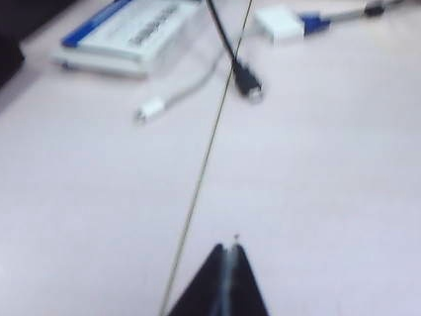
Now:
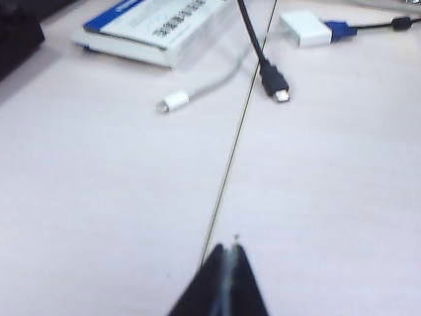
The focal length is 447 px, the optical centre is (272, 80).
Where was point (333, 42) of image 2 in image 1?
[307, 34]
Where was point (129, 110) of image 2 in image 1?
[108, 122]
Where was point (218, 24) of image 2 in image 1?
[195, 26]
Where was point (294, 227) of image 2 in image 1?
[265, 222]
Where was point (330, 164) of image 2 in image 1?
[300, 159]
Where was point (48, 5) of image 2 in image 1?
[28, 23]
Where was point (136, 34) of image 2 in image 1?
[112, 45]
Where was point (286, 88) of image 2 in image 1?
[258, 87]
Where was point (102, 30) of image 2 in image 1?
[79, 44]
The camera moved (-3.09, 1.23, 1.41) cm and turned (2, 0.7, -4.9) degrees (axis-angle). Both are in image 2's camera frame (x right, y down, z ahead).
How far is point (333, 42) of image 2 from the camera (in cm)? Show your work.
Same point in image 1: (307, 34)
Lens distortion: small
Corrected for the turn = (307, 34) rotated by (-2, -0.7, 4.9) degrees = (305, 53)
Parallax in x = 305 − 333 = -28 px
Pixels from centre = 305 − 272 = 33 px
Depth = (focal length × move right − pixels from centre × move ahead) ÷ parallax = (447 × (-3.09) − 33 × 1.41) ÷ (-28) = (-1381.23 − 46.53) ÷ (-28) = -1427.76 ÷ (-28) = 51.0 cm
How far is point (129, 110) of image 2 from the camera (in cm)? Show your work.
Same point in image 1: (108, 122)
Lens distortion: small
Corrected for the turn = (108, 122) rotated by (-2, -0.7, 4.9) degrees = (98, 123)
Parallax in x = 98 − 129 = -31 px
Pixels from centre = 98 − 272 = -174 px
Depth = (focal length × move right − pixels from centre × move ahead) ÷ parallax = (447 × (-3.09) − (-174) × 1.41) ÷ (-31) = (-1381.23 − (-245.34)) ÷ (-31) = -1135.89 ÷ (-31) = 36.6 cm
